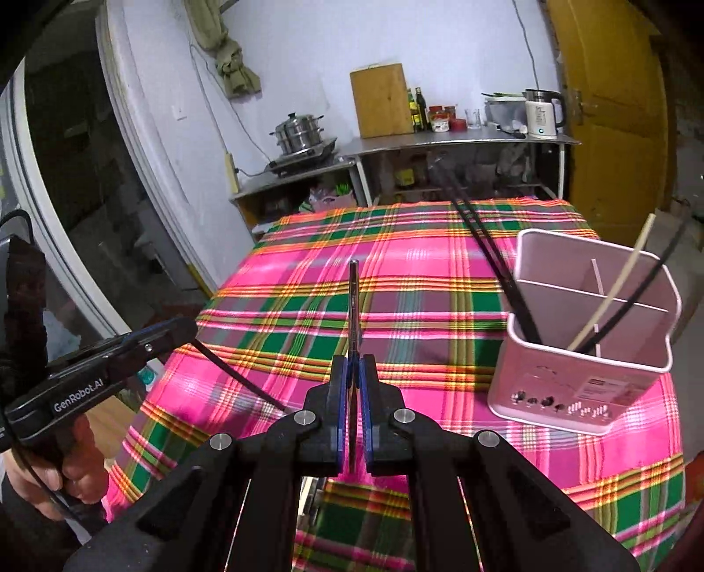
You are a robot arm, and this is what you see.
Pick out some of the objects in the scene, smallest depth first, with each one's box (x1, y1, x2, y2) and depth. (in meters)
- plaid tablecloth: [106, 199, 684, 571]; 0.322 m
- white electric kettle: [524, 89, 566, 139]; 0.770 m
- clear plastic container: [486, 96, 527, 126]; 0.987 m
- glass bottle: [415, 87, 429, 131]; 1.182 m
- wooden cutting board: [350, 64, 413, 138]; 1.194 m
- stainless steel pot: [269, 113, 323, 155]; 1.201 m

